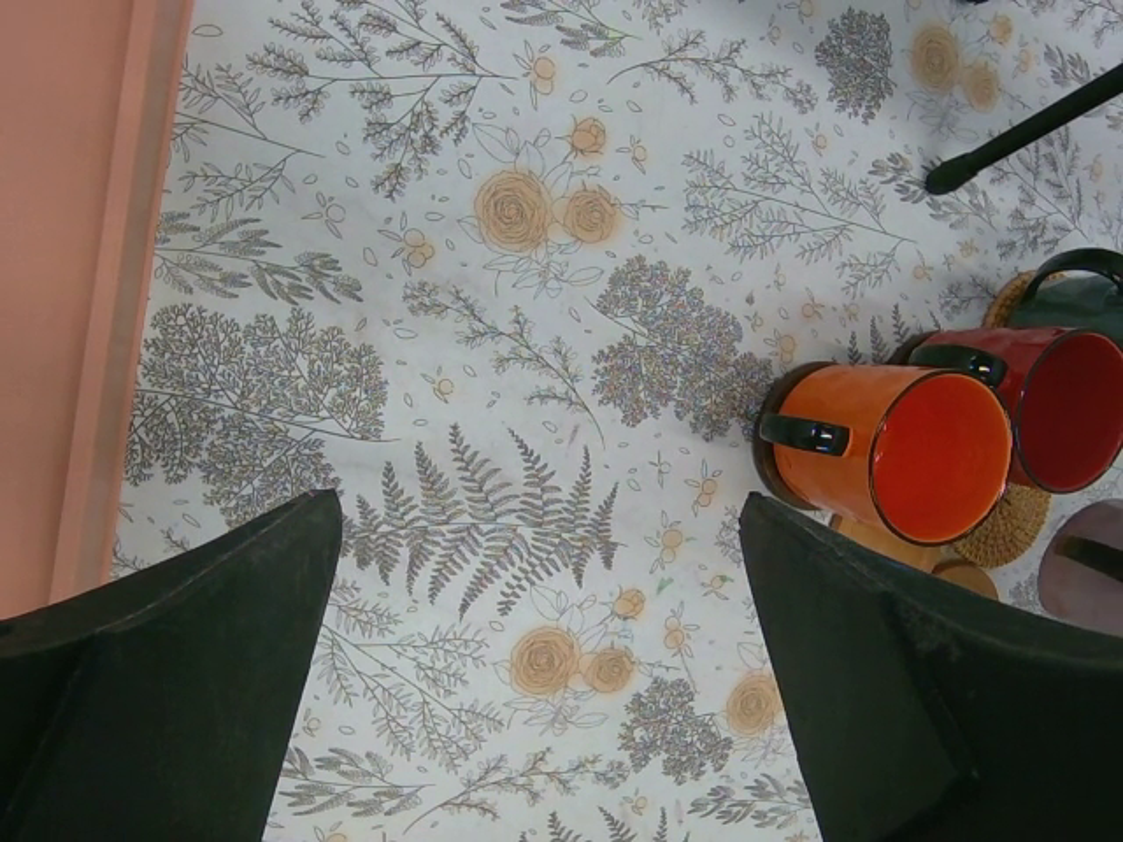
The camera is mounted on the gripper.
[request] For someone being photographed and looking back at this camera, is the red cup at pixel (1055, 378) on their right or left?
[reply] left
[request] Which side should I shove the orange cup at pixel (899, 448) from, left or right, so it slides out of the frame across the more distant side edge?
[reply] right
